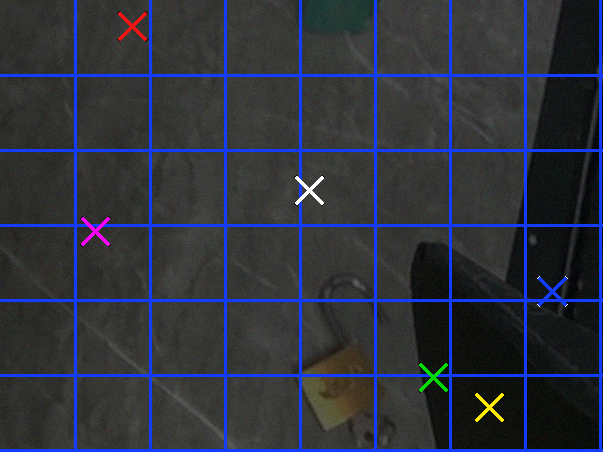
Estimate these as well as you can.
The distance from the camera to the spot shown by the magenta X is 45.3cm.
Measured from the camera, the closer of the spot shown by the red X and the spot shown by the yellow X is the spot shown by the yellow X.
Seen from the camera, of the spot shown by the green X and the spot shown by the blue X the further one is the spot shown by the blue X.
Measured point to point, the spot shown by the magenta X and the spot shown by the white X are 12.0cm apart.
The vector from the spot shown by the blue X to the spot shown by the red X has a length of 28.4cm.
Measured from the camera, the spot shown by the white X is 47.5cm away.
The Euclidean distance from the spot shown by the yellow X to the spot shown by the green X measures 2.8cm.
